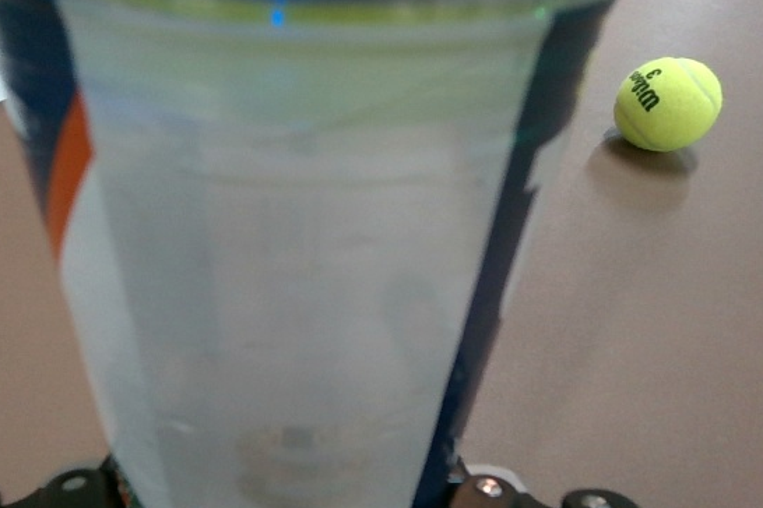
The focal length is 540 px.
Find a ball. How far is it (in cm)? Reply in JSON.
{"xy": [670, 103], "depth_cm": 37.6}
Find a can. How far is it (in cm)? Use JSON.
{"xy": [294, 136], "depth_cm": 5.8}
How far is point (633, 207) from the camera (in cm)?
36.0
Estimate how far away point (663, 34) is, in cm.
58.6
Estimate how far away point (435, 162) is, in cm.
6.6
